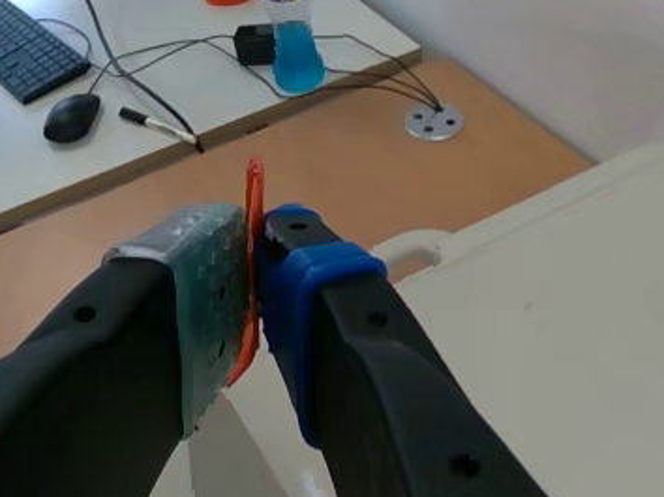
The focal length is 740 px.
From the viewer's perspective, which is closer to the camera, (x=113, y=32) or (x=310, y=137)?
(x=310, y=137)

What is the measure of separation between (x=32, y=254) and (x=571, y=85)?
0.644 metres

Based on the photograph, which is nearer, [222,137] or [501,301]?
[501,301]

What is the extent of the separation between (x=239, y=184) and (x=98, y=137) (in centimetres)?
22.0

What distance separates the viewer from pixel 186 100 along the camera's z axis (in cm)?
99.2

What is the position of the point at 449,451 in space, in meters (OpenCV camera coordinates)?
(0.011, 0.019, 0.069)

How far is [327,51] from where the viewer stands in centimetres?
104.6

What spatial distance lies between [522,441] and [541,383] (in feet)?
0.123

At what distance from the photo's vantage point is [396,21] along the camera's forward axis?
3.638 ft

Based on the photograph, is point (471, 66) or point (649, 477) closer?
point (649, 477)

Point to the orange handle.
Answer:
(254, 205)

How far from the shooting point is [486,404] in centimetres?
40.4

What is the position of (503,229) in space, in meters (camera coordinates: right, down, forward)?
(0.114, -0.013, 0.489)

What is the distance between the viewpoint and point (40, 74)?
1061 millimetres

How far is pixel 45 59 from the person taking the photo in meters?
1.083

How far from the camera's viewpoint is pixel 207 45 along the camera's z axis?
3.565 ft

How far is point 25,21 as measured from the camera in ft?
3.842

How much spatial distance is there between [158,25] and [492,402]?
93.2 centimetres
